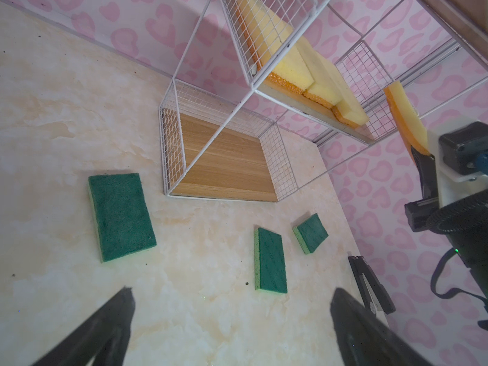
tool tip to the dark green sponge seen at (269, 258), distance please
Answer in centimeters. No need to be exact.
35 cm.

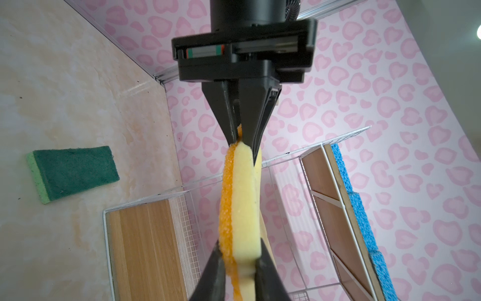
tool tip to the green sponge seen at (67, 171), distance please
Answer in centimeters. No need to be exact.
31 cm.

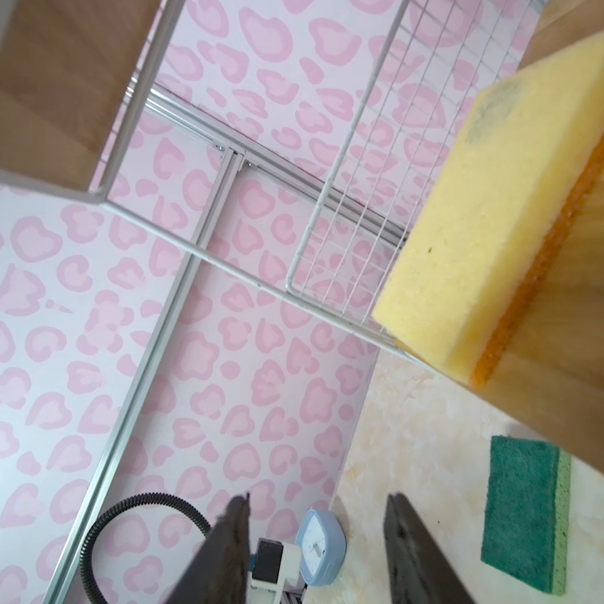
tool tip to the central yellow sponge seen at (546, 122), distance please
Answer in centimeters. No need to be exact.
14 cm.

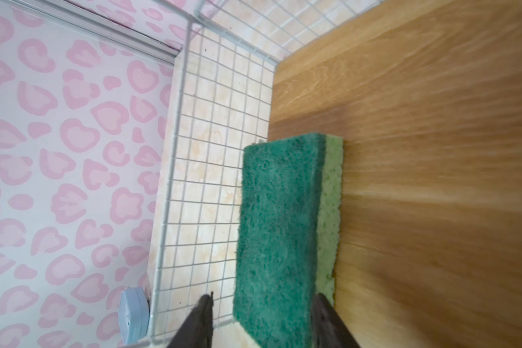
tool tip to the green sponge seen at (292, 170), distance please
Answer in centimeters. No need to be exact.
7 cm.

